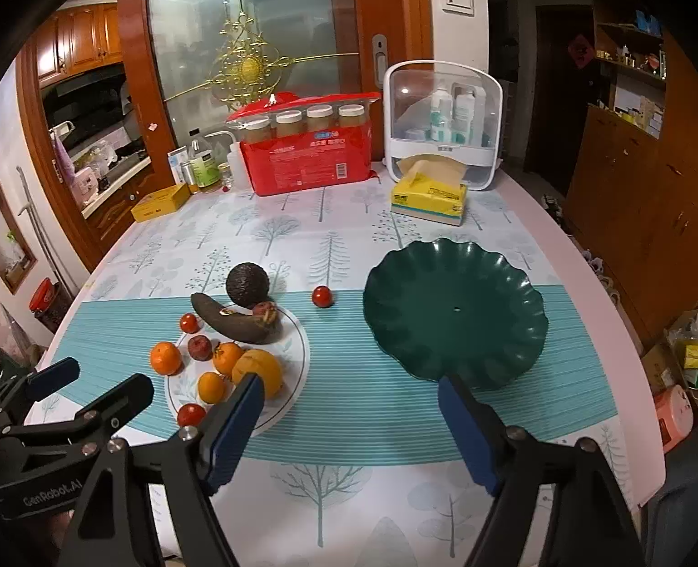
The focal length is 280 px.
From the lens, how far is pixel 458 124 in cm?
50.9

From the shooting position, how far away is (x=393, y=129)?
1.684ft

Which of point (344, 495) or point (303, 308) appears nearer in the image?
point (344, 495)

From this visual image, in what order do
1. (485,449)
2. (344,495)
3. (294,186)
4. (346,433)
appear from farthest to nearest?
1. (294,186)
2. (346,433)
3. (344,495)
4. (485,449)

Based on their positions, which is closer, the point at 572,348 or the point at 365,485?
the point at 365,485

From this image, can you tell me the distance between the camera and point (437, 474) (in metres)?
0.201

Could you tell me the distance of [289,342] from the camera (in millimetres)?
325

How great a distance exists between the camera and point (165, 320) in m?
0.365

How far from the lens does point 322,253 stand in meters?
0.441

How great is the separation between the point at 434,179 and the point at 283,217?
30.2 centimetres

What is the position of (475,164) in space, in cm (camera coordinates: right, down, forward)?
(27.0, -26.1, 51.5)

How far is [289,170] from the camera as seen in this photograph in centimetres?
57.4

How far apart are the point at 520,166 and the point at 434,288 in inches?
128.14

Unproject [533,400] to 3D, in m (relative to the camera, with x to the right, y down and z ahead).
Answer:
(0.205, 0.126, 0.237)

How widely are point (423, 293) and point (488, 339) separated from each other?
0.341 feet

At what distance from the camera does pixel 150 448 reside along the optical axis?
6.0 centimetres

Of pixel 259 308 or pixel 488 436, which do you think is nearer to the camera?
pixel 488 436

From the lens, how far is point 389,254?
1.263 ft

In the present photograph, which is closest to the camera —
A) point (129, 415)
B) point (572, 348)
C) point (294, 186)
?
point (129, 415)

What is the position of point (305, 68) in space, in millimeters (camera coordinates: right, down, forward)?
(-118, -586, 580)

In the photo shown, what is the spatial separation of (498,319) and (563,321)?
4.52 inches

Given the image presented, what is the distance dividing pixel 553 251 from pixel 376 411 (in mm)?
430

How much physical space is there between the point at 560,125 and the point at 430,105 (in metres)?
2.600
